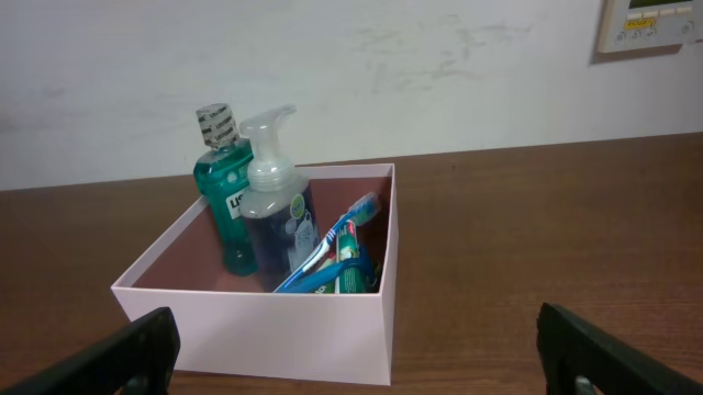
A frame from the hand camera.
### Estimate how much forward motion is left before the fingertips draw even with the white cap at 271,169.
225 millimetres

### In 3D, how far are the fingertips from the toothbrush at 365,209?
293 millimetres

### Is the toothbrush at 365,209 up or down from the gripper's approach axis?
Down

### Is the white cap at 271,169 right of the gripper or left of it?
Left

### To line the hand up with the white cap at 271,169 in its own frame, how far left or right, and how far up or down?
69 millimetres left, 38 millimetres down

